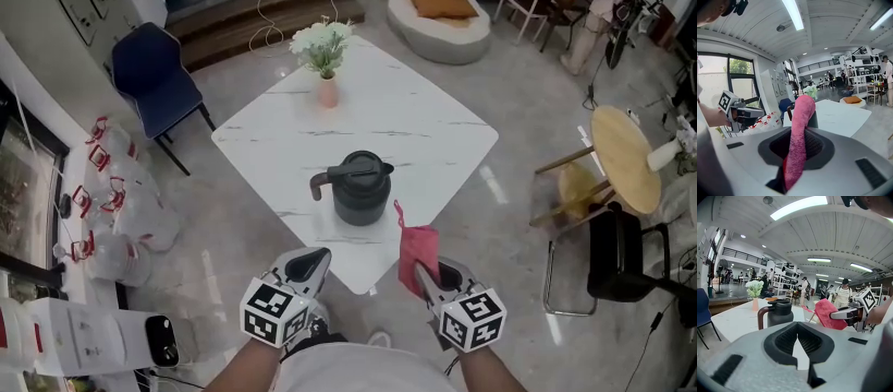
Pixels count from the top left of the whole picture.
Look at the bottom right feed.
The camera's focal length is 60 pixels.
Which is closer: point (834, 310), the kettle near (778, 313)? point (834, 310)
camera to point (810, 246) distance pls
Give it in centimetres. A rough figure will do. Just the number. 212
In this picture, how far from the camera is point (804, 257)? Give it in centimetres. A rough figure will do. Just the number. 322
